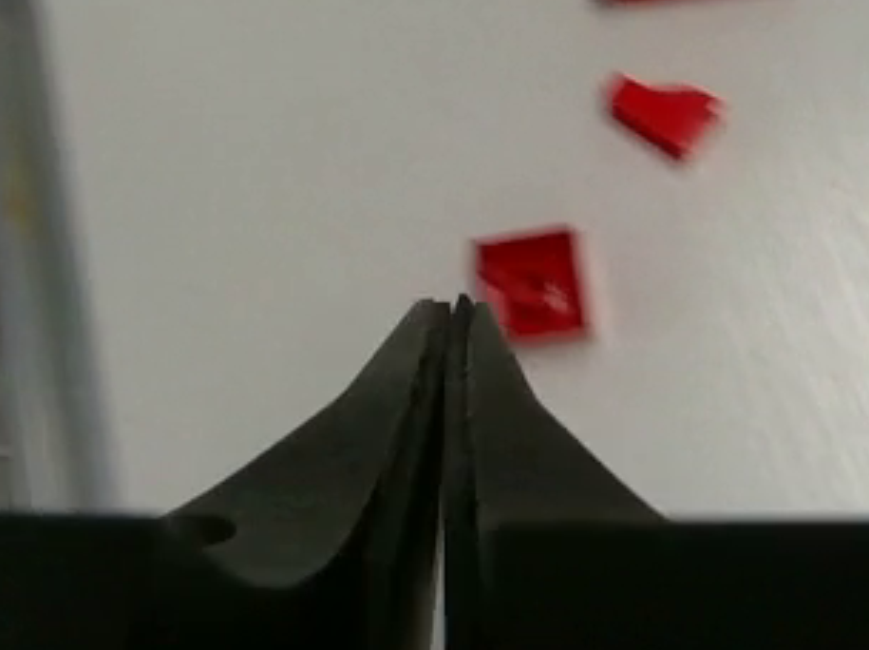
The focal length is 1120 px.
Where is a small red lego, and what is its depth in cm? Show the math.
Location: (528, 272)
Edges: (523, 238), (539, 340)
Apparent size = √((539 − 523)² + (340 − 238)²) = 103 px
Actual size ≈ 3.1 cm
Depth = focal length × actual size / apparent size = 1120 × 3.1 / 103 = 33.7 cm
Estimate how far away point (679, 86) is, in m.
0.348
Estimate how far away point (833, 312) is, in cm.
33.3
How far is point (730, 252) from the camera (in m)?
0.343
